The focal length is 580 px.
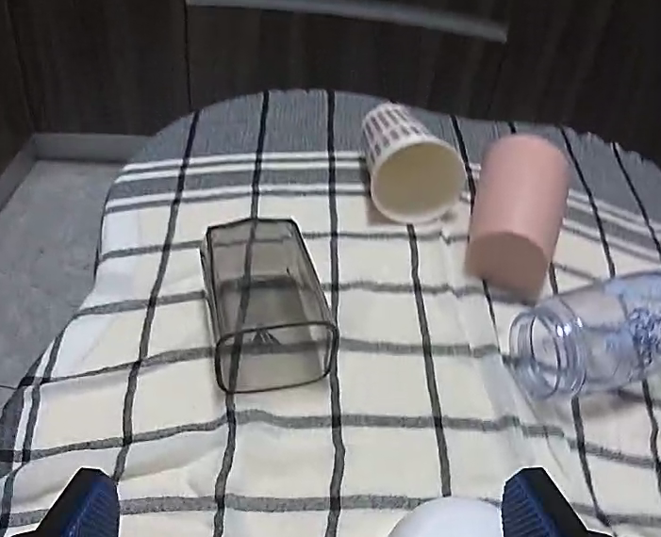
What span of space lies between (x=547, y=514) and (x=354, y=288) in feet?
1.005

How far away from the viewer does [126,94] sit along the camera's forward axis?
112.4 cm

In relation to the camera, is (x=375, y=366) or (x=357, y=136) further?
(x=357, y=136)

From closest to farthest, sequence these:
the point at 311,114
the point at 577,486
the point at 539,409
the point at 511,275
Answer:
the point at 577,486 → the point at 539,409 → the point at 511,275 → the point at 311,114

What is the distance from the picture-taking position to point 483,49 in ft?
3.287

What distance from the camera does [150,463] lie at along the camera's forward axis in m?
0.285

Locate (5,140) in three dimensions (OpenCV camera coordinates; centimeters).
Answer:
(-68.7, -28.7, 107.9)

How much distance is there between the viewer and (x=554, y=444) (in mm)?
317

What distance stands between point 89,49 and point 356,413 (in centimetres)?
102.9

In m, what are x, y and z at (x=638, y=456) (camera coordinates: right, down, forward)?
(0.197, 0.114, 0.317)

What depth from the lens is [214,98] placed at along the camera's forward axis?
1122mm

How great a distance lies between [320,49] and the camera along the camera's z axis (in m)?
1.034

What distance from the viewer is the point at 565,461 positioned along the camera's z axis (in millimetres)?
308

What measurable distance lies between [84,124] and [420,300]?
3.449ft

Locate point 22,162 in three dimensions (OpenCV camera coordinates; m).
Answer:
(-0.691, -0.254, 1.167)

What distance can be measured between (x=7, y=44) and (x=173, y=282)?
0.957m

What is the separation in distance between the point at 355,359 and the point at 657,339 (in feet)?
0.623

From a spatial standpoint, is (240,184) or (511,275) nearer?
(511,275)

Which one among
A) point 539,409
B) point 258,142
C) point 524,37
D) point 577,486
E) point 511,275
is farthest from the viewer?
point 524,37

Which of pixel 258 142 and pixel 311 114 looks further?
pixel 311 114

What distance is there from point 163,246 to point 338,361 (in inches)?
6.10

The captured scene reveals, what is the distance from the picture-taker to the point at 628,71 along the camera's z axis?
0.978 meters

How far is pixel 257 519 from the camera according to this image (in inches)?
10.68
